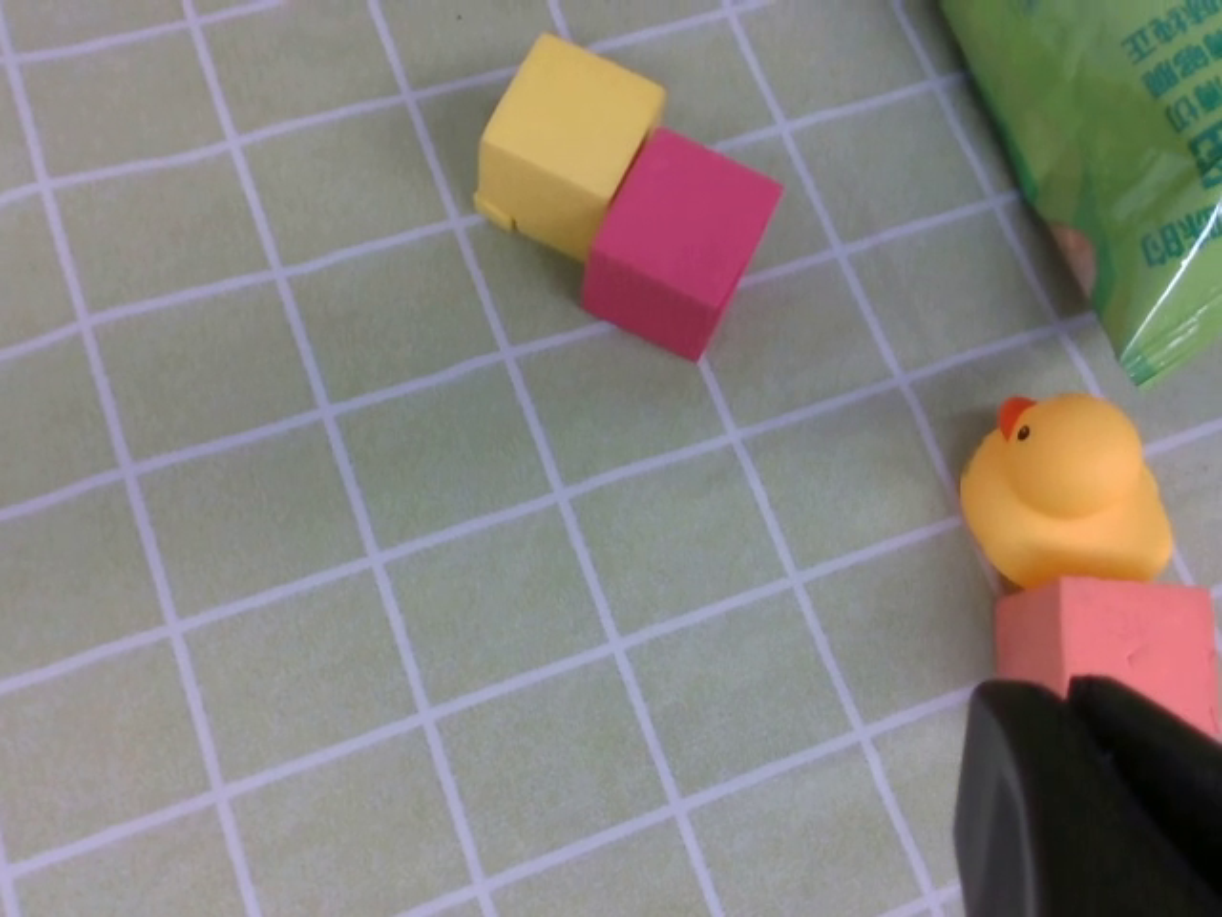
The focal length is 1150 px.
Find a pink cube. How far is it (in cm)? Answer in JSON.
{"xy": [680, 234], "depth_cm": 28.3}
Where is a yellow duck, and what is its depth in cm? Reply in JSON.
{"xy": [1058, 488], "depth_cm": 27.2}
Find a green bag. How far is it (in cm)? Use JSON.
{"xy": [1100, 90], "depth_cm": 29.9}
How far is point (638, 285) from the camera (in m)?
0.287
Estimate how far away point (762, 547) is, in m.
0.300
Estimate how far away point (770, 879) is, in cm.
27.6
